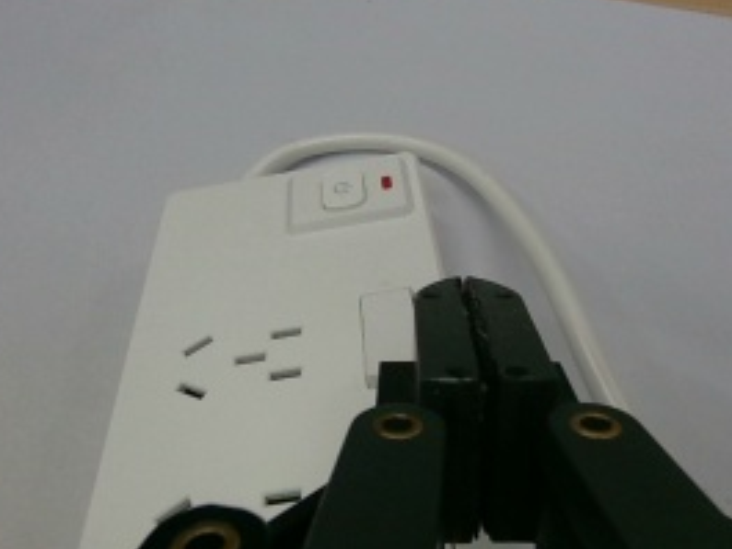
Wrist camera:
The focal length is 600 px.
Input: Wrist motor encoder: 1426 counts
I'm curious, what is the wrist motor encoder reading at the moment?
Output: The wrist motor encoder reads 1426 counts.
Input: From the camera's point of view, which is nearer: the strip near (244, 360) or the spot at (642, 45)? Tell me briefly.
Output: The strip near (244, 360) is nearer the lens.
Input: Identify the one closer to the camera: the point near (388, 332) or the red light near (388, 180). Tell me briefly.
Output: The point near (388, 332) is the nearer one.
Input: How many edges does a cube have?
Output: A cube has 12 edges.
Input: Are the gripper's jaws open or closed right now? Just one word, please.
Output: Closed
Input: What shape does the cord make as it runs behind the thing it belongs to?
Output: A curved arc
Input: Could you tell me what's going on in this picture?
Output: A black gripper is positioned over a white power strip with a cable, which lies on a pale surface.
